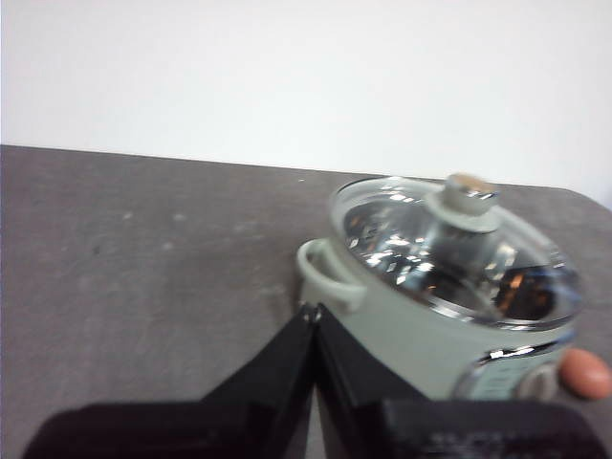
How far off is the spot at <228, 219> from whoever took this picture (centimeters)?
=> That's 63cm.
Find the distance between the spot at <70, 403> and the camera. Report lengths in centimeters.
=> It's roughly 34cm from the lens.
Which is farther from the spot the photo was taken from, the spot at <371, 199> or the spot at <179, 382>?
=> The spot at <371, 199> is the farther one.
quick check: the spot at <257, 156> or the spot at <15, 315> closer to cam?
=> The spot at <15, 315> is closer to the camera.
